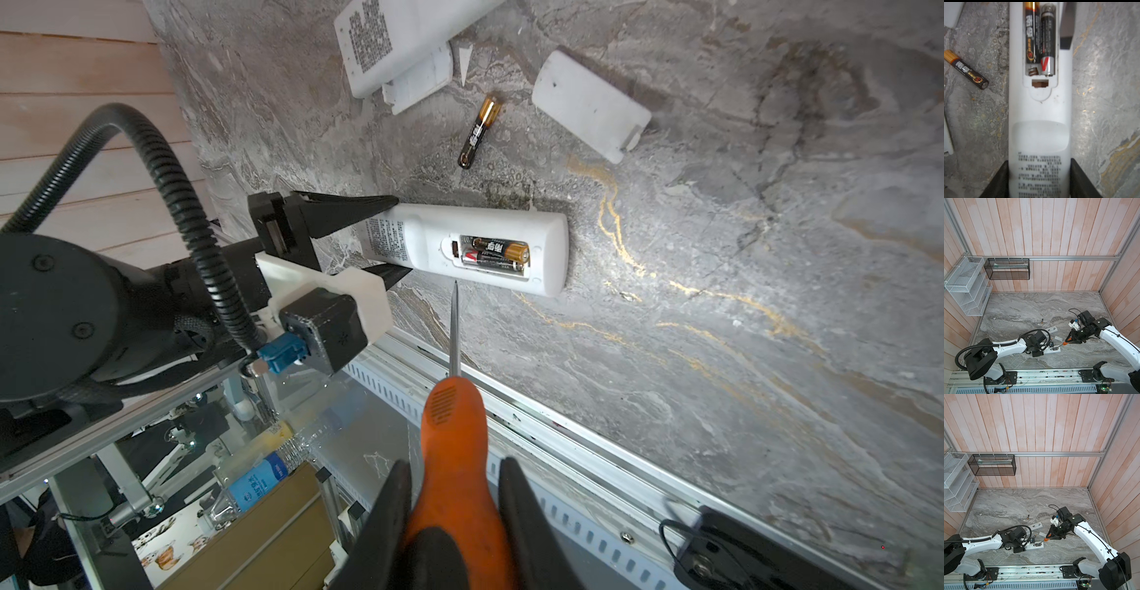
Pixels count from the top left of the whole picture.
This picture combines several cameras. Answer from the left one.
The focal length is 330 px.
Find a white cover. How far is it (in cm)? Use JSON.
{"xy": [588, 111], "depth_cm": 16.2}
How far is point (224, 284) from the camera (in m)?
0.128
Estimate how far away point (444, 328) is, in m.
0.308
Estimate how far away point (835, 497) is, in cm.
16.5
